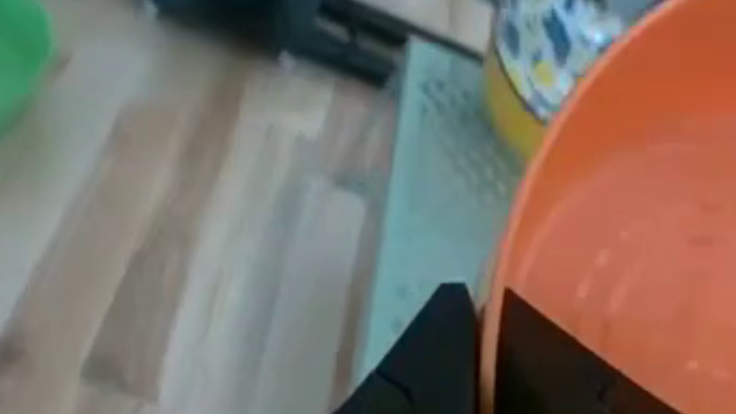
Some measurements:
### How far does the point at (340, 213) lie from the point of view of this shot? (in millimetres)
481 mm

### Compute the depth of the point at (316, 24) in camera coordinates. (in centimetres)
54.8 cm

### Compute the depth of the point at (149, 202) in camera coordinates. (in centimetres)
43.3 cm

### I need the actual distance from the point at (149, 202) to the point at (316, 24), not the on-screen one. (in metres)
0.204 m

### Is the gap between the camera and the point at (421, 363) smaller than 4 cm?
no

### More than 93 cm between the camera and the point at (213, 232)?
no

